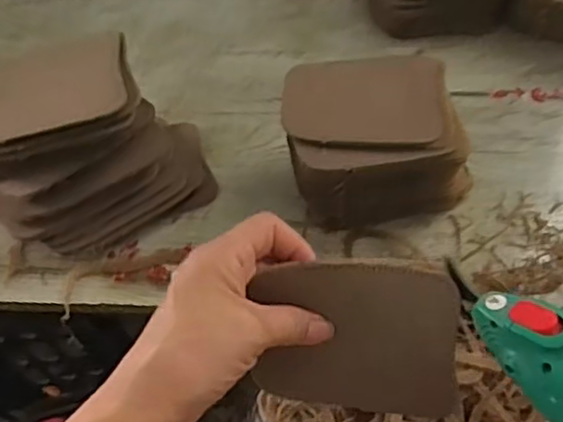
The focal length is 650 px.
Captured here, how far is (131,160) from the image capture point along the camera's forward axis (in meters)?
0.500

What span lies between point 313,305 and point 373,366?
47mm

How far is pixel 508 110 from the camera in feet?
1.901

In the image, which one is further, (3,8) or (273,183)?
(3,8)

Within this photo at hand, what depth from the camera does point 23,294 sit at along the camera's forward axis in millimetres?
518

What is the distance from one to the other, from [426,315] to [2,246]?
366mm

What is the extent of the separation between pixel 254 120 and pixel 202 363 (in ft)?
1.117

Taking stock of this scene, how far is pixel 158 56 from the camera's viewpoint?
0.654 m

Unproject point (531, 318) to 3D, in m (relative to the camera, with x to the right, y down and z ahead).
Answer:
(0.111, 0.048, 0.276)

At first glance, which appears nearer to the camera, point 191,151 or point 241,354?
point 241,354

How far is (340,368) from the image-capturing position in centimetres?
35.0

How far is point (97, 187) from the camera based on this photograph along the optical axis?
1.619 ft

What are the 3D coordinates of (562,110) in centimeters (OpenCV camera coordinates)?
(25.6, -9.2, 57.3)

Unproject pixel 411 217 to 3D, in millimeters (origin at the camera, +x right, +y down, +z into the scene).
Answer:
(106, 5, 520)

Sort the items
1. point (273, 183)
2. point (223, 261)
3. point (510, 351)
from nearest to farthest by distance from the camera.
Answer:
1. point (510, 351)
2. point (223, 261)
3. point (273, 183)

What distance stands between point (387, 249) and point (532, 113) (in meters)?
0.200

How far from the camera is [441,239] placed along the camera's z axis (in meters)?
0.508

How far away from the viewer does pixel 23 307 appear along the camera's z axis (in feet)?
1.708

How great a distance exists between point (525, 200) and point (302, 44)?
0.268 meters

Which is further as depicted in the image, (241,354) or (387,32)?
(387,32)

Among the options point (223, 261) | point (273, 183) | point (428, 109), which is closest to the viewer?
point (223, 261)

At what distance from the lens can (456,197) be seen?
0.507 m

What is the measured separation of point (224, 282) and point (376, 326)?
84 millimetres
